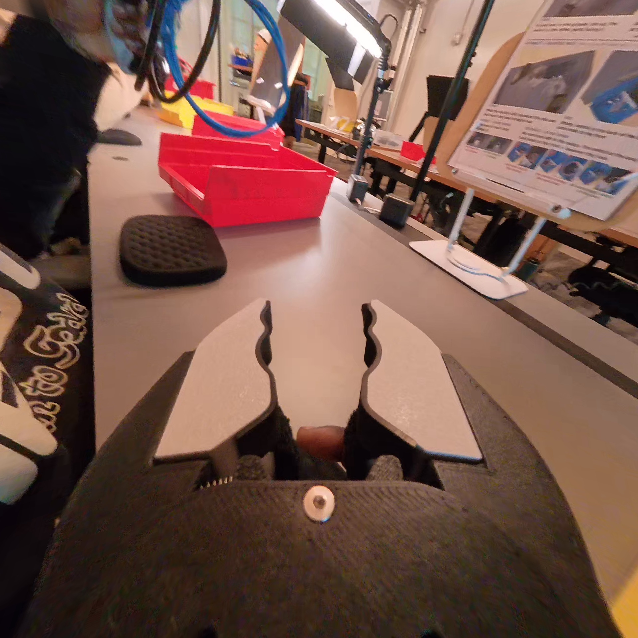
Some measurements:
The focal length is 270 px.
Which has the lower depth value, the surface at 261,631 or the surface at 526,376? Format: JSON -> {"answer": "surface at 261,631"}
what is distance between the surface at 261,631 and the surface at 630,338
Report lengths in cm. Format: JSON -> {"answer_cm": 315.8}
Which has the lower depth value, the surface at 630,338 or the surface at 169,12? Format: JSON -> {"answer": "surface at 169,12"}
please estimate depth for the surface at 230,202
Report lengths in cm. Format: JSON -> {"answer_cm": 45.9}
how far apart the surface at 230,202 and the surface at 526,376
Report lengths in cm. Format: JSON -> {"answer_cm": 51.2}
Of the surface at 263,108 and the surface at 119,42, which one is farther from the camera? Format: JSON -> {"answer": "surface at 263,108"}
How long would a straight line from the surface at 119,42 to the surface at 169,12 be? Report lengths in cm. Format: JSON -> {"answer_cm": 6.6}
